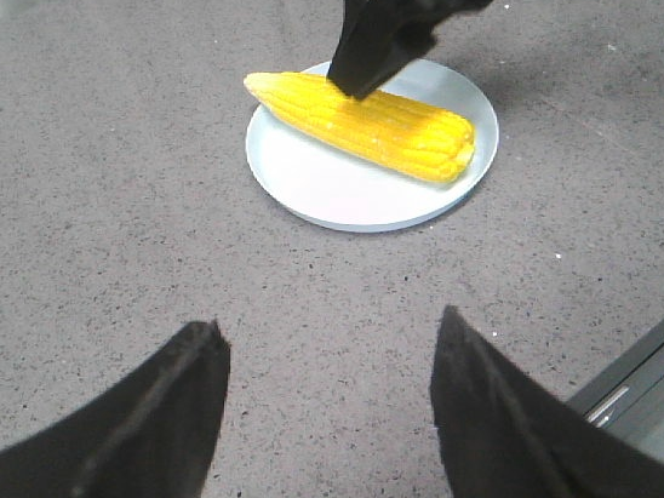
- d(the point at <246, 421>, the corn near <366, 124>): 21 centimeters
- the point at <501, 486> vs the plate near <342, 196> closest: the point at <501, 486>
- measured depth of the corn near <366, 124>: 40 centimeters
- distance camera to the point at <630, 121>: 44 centimeters
- less depth (the point at <246, 421> vs the point at <188, 274>): the point at <246, 421>
- the point at <310, 63> depth value: 52 centimeters
- depth to the point at <424, 444>: 31 centimeters
- the point at <526, 406> camera range: 9 centimeters
